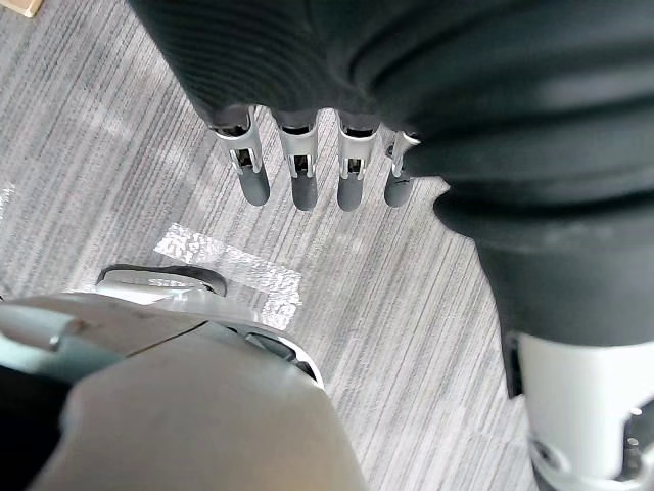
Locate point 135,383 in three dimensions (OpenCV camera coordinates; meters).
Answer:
(-0.058, 0.038, 0.090)

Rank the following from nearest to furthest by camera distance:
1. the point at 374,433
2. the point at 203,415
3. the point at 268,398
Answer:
the point at 203,415 → the point at 268,398 → the point at 374,433

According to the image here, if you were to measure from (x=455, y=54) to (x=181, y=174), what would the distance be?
54.5 cm

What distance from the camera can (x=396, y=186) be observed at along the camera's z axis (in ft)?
0.526

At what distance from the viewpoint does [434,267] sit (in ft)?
2.092

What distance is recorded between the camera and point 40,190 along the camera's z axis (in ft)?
1.506

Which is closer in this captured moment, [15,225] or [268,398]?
[268,398]

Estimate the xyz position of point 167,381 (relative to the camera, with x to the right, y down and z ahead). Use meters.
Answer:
(-0.052, 0.039, 0.095)

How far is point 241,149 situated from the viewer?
0.446 feet

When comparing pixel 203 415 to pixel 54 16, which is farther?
pixel 54 16

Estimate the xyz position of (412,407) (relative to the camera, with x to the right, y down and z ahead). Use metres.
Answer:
(0.156, 0.315, 0.633)

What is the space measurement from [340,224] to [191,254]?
26.3 centimetres

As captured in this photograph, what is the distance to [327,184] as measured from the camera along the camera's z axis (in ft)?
1.866

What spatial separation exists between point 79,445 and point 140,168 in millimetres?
522

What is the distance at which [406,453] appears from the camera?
2.080 ft

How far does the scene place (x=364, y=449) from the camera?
61.0 centimetres

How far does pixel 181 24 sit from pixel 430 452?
783 mm

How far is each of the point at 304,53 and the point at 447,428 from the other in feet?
2.518

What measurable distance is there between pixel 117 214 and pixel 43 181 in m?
0.105

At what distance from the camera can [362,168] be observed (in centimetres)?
16.3

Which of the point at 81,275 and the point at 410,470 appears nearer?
the point at 81,275

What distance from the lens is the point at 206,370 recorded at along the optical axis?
0.108 metres

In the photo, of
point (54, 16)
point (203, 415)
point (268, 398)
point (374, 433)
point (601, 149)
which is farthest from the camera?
point (374, 433)
